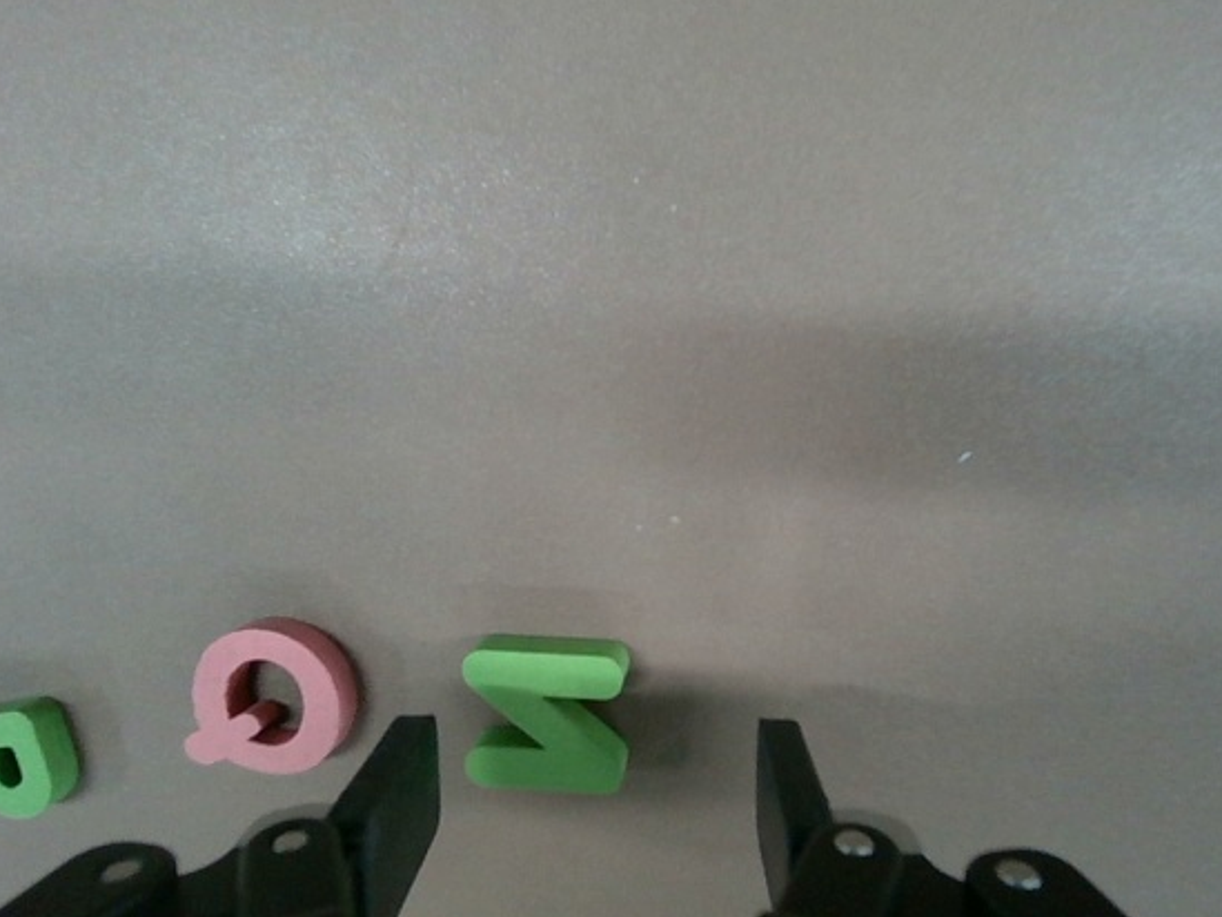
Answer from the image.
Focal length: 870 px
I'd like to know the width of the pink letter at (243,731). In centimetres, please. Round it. I'd estimate 3 cm.
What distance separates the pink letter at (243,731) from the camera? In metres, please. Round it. That's 0.18 m.
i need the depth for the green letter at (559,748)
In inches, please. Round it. 7 in from the camera.
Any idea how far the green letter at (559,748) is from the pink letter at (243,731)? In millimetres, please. The distance is about 67 mm.
